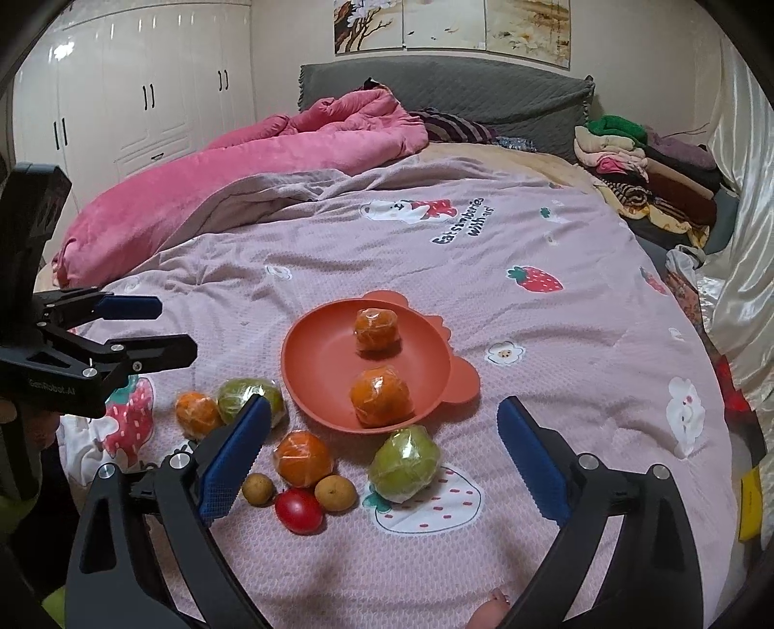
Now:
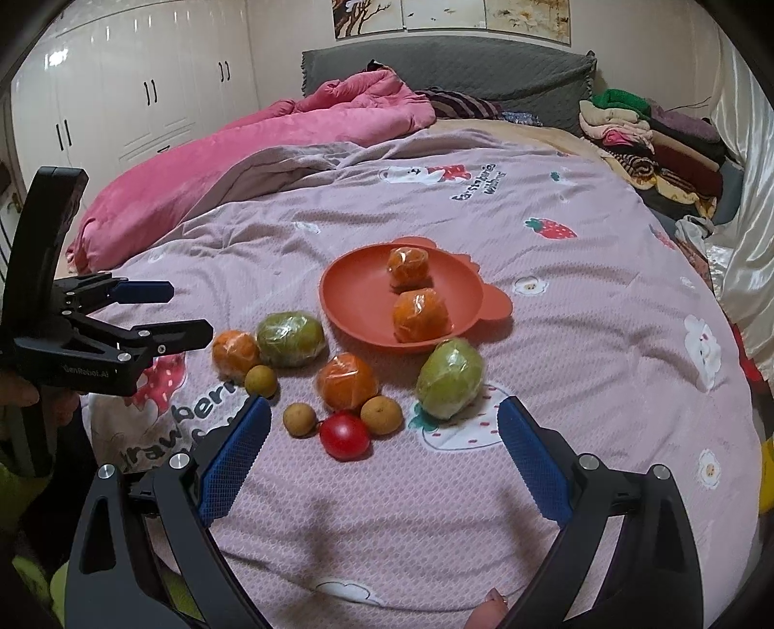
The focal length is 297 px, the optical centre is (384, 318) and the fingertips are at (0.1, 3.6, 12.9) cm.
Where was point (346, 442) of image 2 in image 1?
[299, 518]
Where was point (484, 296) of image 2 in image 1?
[451, 371]
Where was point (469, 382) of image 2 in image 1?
[421, 475]
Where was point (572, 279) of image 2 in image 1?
[551, 343]
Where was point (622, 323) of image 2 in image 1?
[600, 396]
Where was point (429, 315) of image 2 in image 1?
[387, 400]
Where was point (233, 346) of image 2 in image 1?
[194, 411]
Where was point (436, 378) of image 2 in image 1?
[388, 469]
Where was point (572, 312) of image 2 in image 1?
[546, 387]
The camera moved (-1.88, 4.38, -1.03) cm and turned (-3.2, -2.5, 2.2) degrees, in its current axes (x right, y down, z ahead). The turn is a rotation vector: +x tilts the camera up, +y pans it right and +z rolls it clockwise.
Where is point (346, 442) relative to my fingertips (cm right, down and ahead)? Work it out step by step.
Same point in image 1: (299, 518)
Lens distortion: too large to triangulate
Estimated depth ≈ 16.6 cm
Right of the camera ≈ -2.3 cm
Down from the camera ≈ 7.4 cm
Offset = (right, down, depth) - fingertips = (-2.3, 7.4, 16.6) - (0.1, 3.6, 12.9) = (-2.4, 3.8, 3.7) cm
Between the fingers? no
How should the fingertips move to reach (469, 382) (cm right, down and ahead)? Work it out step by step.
Same point in image 1: (421, 475)
Lens distortion: too large to triangulate
Estimated depth ≈ 16.9 cm
Right of the camera ≈ 5.1 cm
Down from the camera ≈ 3.8 cm
Offset = (right, down, depth) - fingertips = (5.1, 3.8, 16.9) - (0.1, 3.6, 12.9) = (5.0, 0.2, 4.0) cm
Between the fingers? no
